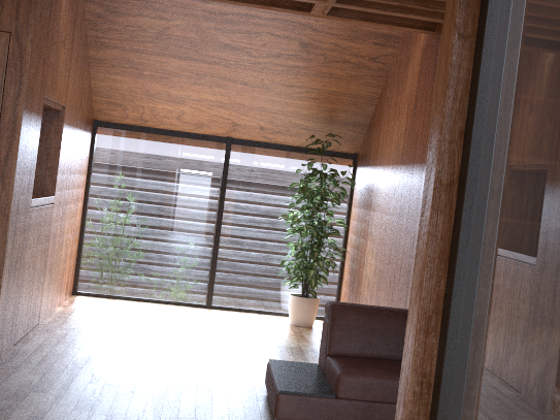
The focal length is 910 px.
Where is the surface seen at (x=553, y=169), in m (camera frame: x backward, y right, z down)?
(-1.54, 0.47, -0.07)

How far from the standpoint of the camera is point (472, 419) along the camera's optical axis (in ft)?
6.00

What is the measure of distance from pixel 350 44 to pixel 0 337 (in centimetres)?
337

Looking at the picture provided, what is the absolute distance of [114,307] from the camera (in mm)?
7830

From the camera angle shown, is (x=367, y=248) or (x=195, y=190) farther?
(x=195, y=190)

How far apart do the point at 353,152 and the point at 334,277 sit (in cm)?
116

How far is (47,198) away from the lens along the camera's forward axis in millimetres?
6373

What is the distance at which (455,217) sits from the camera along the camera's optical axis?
6.65 ft

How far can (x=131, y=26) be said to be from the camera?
23.2ft

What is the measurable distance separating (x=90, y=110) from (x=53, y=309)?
5.71ft

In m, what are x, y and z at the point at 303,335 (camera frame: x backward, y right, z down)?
(-7.43, 0.19, 1.02)

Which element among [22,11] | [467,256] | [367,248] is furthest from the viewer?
[367,248]

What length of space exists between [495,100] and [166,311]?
6.26 metres

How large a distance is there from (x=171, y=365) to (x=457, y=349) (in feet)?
13.0

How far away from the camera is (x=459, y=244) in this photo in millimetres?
1980

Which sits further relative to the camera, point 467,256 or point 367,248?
point 367,248

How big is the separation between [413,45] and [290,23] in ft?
3.27

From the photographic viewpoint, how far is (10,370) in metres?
5.16

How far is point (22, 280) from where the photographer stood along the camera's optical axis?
19.1 feet

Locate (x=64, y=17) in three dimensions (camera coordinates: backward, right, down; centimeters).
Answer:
(-611, -141, -127)

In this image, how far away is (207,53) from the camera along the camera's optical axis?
727cm

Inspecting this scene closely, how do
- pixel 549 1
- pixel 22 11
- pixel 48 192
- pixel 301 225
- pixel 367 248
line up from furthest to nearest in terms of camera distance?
pixel 301 225 > pixel 367 248 > pixel 48 192 > pixel 22 11 > pixel 549 1

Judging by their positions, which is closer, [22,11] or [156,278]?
[22,11]
